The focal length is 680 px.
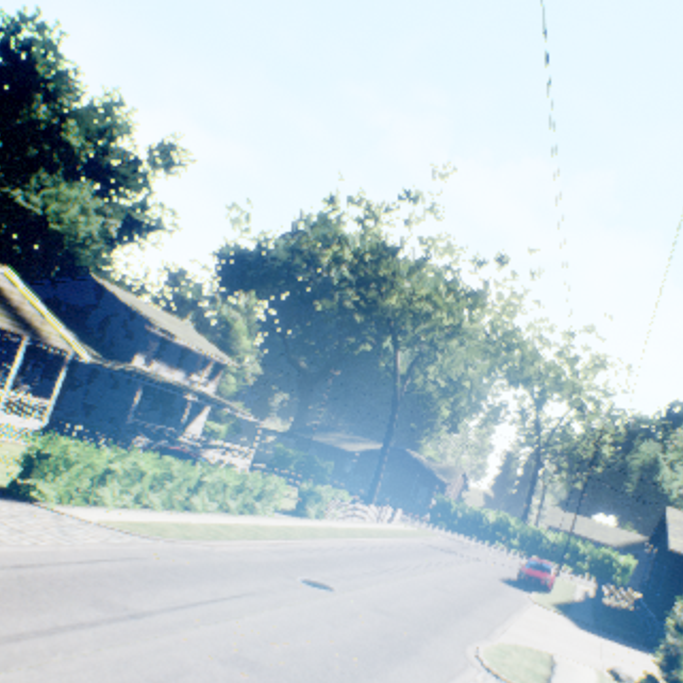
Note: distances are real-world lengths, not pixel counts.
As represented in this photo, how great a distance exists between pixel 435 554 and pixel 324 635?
82.9 ft

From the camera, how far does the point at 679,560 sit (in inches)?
1151

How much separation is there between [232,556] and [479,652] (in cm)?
805

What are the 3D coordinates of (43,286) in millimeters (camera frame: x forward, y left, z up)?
(53256, 20291, 3184)

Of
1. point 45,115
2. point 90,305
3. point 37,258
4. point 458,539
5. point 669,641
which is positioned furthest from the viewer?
point 37,258

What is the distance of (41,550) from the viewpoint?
15247mm

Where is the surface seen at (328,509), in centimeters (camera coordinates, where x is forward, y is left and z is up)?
(3803, 52, -973)

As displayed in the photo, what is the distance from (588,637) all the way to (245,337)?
62856 millimetres

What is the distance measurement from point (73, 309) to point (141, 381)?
1261 cm

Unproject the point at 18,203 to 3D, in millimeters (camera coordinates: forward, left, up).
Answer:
(63389, 25629, 10437)

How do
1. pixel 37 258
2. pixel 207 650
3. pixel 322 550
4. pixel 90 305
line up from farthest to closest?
pixel 37 258 → pixel 90 305 → pixel 322 550 → pixel 207 650

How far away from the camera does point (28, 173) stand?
62709 mm

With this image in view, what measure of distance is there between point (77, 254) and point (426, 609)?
4890cm

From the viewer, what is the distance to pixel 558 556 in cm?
6056

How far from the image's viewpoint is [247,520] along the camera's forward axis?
28587mm

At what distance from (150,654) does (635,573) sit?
68087 mm

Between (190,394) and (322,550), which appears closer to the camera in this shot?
(322,550)

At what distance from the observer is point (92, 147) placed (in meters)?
71.2

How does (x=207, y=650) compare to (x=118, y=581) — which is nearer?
(x=207, y=650)

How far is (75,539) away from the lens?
55.7 ft

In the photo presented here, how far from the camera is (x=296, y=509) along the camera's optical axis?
1445 inches

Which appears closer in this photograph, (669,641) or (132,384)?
(669,641)

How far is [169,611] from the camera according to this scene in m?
13.3
